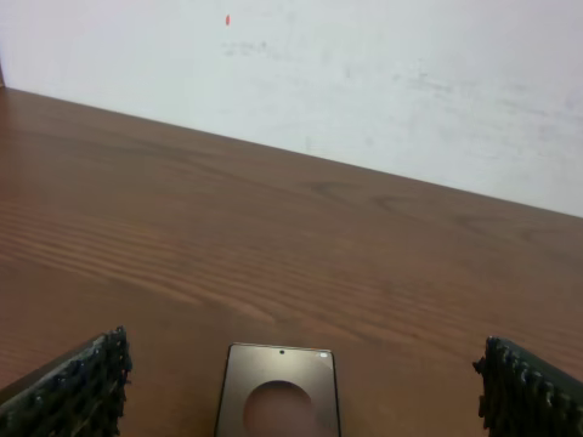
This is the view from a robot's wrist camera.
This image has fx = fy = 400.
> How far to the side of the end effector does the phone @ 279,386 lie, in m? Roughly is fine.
Just about 0.02 m left.
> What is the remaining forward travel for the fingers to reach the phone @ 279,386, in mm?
122 mm from the fingertips.
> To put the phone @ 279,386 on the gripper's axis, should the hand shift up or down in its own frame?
Move the gripper down.
